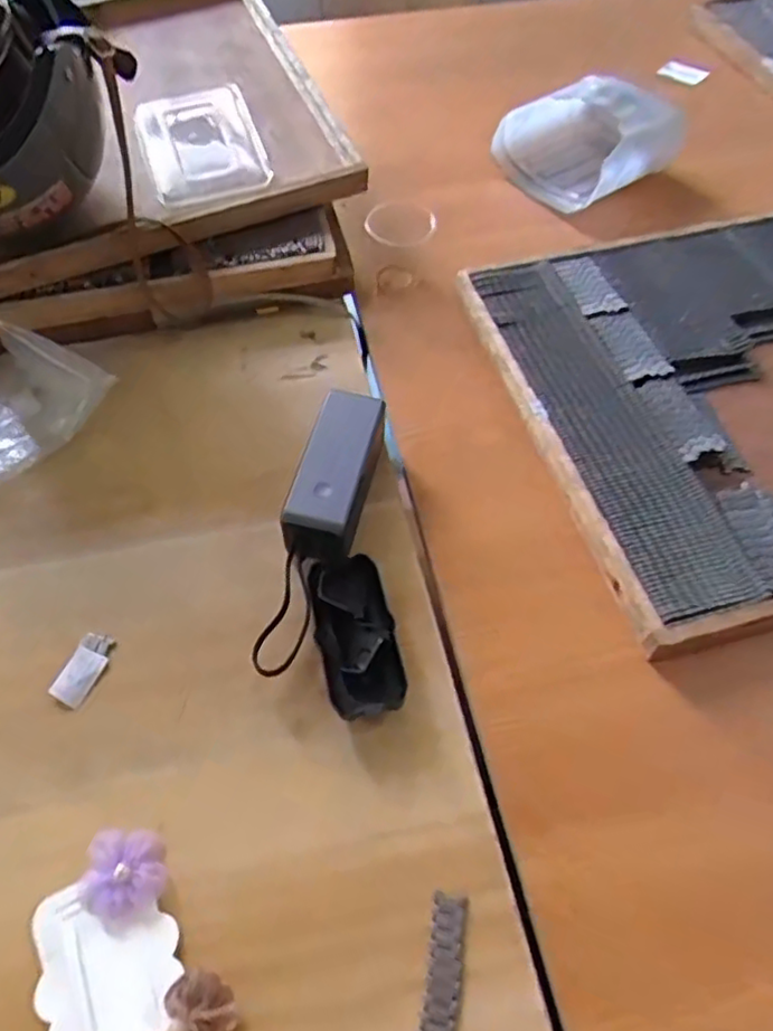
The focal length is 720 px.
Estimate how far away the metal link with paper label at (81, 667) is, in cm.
50.5
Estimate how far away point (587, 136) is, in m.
0.751
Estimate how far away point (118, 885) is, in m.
0.416
